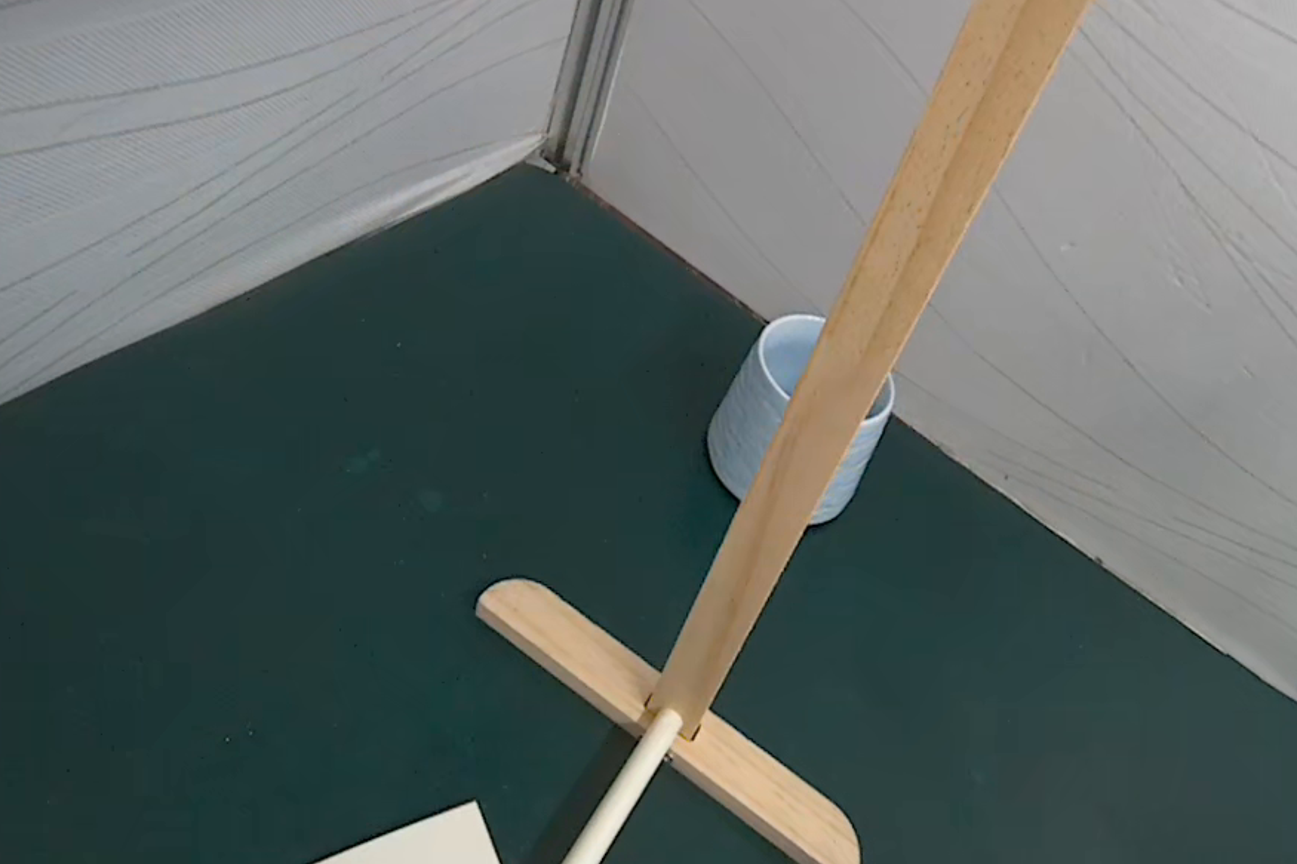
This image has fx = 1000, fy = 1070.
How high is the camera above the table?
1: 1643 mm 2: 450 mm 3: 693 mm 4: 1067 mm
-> 2
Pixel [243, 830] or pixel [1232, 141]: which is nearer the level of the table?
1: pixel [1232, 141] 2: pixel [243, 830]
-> 2
